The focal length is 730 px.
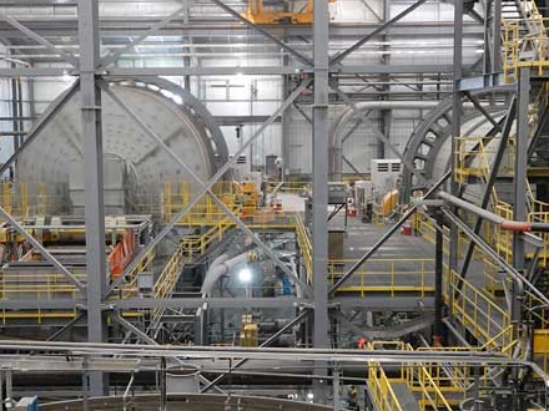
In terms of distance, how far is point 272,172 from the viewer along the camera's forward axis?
41.8 m

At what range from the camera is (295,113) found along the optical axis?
44081 mm

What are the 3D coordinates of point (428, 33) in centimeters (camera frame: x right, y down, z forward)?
(835, -937, 4004)

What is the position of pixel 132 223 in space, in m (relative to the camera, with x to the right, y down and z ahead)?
(-4.59, 0.59, 23.54)

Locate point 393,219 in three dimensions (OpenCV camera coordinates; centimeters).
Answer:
(499, 60, 3079)

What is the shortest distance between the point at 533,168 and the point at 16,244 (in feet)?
52.9

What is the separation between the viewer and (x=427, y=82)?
130 feet

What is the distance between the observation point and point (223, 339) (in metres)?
24.2

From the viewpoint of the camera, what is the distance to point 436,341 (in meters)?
17.8

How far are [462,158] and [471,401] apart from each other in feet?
23.8

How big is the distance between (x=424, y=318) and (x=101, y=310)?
8.25 metres

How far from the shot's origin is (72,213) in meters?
24.8

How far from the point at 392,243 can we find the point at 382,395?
13726 mm

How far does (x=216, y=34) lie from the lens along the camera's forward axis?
131 feet

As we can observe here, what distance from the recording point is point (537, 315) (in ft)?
48.5

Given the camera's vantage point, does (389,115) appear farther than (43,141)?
Yes

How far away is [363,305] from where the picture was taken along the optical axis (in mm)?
17588

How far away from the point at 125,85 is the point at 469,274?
1470 centimetres

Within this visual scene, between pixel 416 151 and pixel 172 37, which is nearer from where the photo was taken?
pixel 416 151

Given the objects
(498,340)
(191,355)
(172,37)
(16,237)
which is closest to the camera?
(191,355)

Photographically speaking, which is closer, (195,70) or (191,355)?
(191,355)

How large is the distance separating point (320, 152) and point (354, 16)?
86.9 feet

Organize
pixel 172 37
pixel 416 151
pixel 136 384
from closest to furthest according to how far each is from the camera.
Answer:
1. pixel 136 384
2. pixel 416 151
3. pixel 172 37
